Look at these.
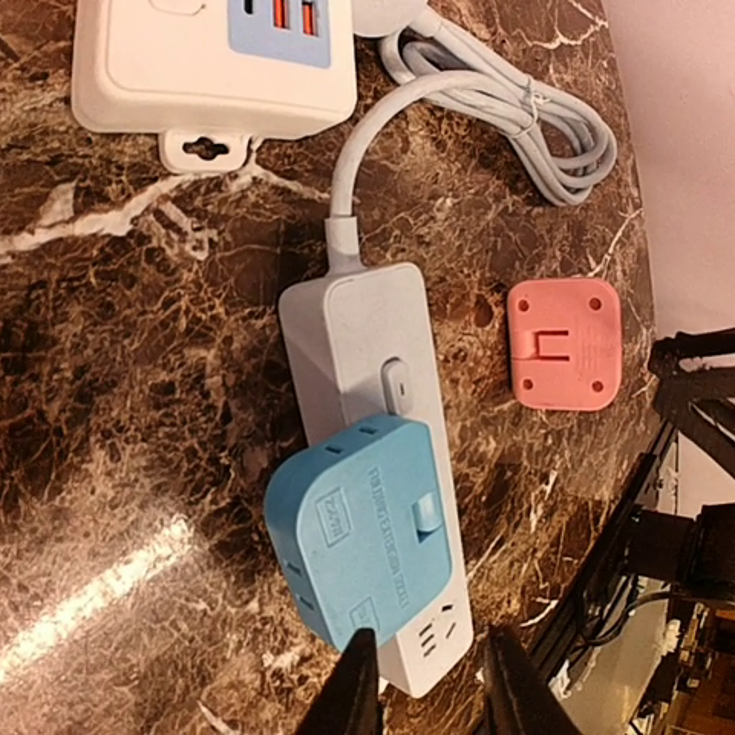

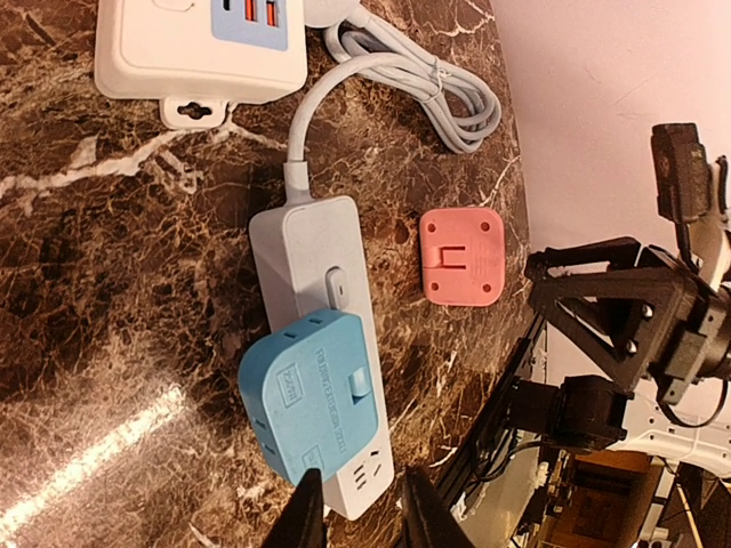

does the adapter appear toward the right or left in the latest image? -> Left.
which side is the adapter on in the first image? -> Left.
